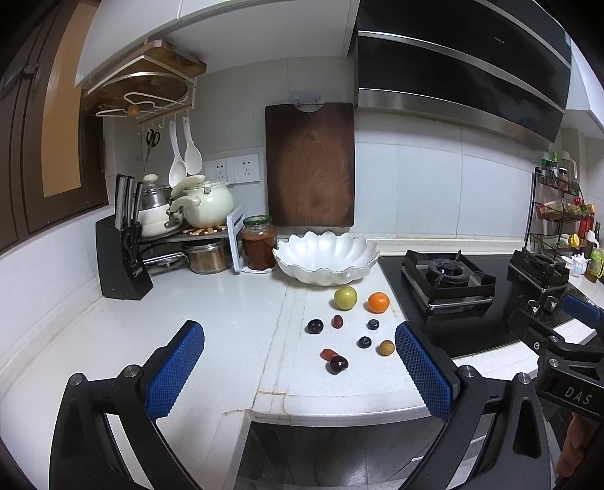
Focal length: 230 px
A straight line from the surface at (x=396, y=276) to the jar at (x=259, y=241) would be 38.0 cm long.
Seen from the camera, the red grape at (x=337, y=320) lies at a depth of 41.5 cm.
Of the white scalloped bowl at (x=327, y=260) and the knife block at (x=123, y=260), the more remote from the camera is the white scalloped bowl.
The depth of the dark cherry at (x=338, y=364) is 31.1 cm.
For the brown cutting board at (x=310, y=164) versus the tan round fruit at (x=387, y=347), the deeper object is the brown cutting board.
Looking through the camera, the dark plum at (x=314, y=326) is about 39.9 cm away.
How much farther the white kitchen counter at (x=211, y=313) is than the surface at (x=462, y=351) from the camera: 16.9 cm.
